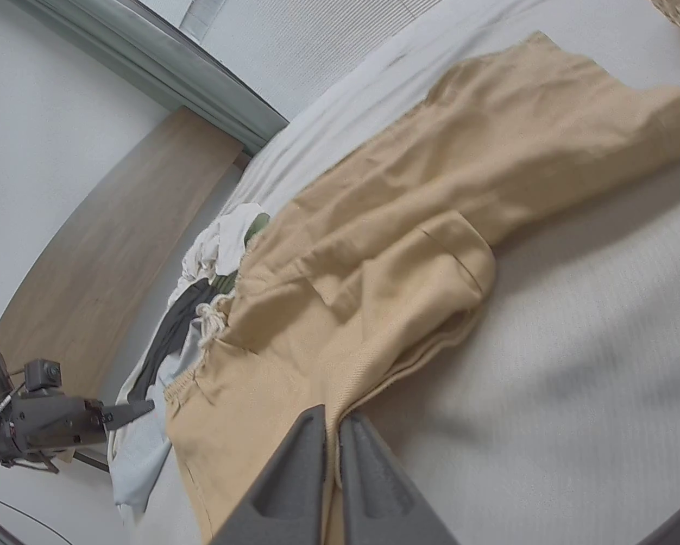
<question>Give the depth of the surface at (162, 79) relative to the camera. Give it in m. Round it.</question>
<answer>1.00 m.</answer>
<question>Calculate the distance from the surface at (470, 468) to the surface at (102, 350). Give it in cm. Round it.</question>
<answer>102 cm.</answer>
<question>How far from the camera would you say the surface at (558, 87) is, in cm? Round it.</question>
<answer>14 cm.</answer>
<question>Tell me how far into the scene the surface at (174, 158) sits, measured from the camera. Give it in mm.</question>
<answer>1053 mm.</answer>
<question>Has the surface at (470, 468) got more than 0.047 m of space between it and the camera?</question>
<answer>Yes.</answer>
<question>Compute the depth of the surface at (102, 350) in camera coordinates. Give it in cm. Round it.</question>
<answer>71 cm.</answer>
